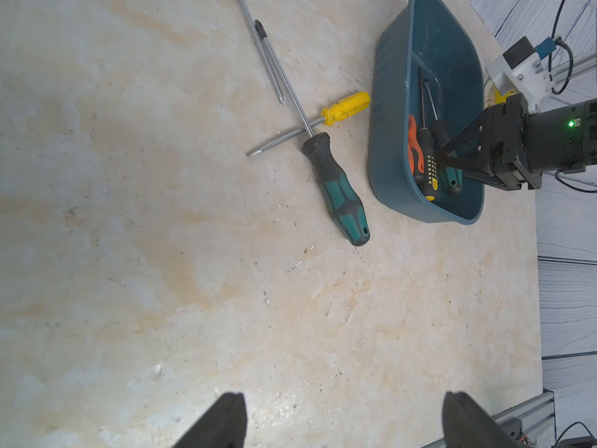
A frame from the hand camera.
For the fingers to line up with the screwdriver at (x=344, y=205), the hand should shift 0.4 inches to the right.
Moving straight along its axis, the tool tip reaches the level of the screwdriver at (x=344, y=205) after 7.5 inches.
